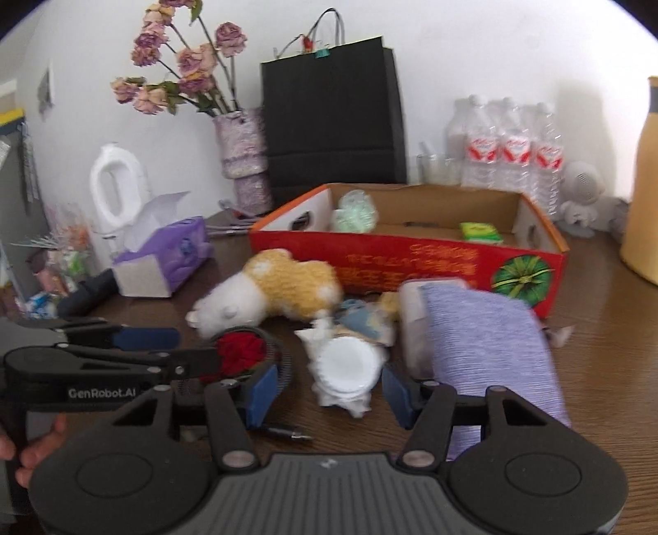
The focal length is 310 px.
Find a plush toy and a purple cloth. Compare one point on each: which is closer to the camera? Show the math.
Plush toy: at (272, 284), depth ≈ 27.5 cm
Purple cloth: at (487, 338), depth ≈ 17.8 cm
Compare the depths: 17.8 < 27.5
Closer to the camera: purple cloth
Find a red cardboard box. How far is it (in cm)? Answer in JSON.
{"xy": [416, 240], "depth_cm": 26.0}
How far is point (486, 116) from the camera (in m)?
0.423
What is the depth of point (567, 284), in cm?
29.0
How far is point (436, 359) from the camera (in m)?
0.176
